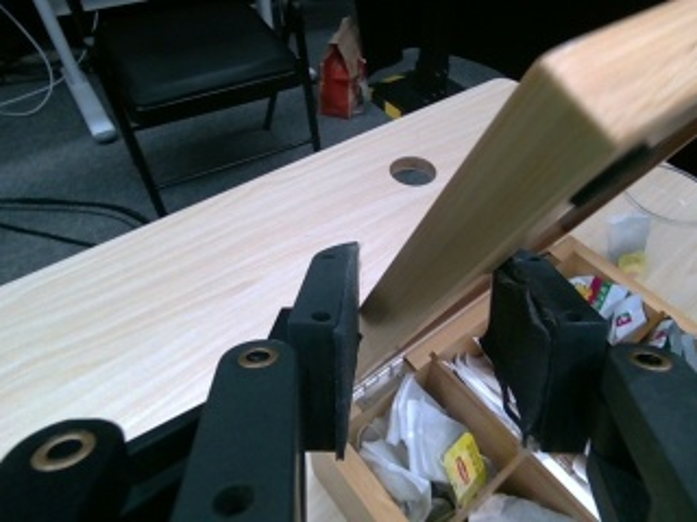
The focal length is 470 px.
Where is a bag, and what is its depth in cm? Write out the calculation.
Position in the image: (345, 85)
Endpoints: (321, 68), (364, 68)
Size in pixels = 364 - 321 = 43 px
Physical size ≈ 14.4 cm
Distance from the camera = focal length * physical size / size in pixels = 470 * 14.4 / 43 = 157.4 cm
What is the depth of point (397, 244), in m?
0.430
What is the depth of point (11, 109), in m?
1.605
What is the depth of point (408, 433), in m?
0.240
